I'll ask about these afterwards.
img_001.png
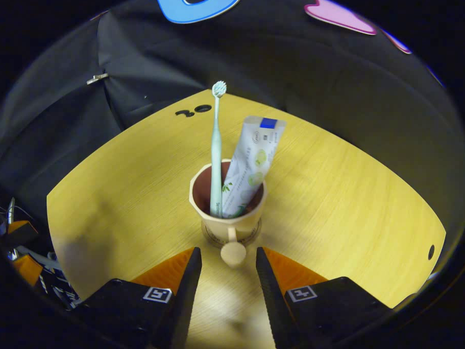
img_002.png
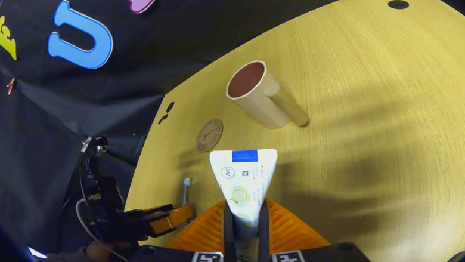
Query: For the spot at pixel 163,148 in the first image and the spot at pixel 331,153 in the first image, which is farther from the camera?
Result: spot at pixel 163,148 in the first image
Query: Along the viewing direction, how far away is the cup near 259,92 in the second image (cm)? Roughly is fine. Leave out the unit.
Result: 25
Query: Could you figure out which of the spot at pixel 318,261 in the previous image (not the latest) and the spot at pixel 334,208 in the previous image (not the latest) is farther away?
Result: spot at pixel 334,208 in the previous image (not the latest)
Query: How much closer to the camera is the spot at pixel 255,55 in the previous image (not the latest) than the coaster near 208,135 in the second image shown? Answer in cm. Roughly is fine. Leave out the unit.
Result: 16
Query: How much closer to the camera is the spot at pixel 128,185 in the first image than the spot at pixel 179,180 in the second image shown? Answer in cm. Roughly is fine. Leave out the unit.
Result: 16
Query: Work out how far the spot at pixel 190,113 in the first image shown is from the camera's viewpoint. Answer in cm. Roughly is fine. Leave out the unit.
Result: 48
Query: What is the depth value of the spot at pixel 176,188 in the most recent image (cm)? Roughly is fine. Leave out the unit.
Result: 46
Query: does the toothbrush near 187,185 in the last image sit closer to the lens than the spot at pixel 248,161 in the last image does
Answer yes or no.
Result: no
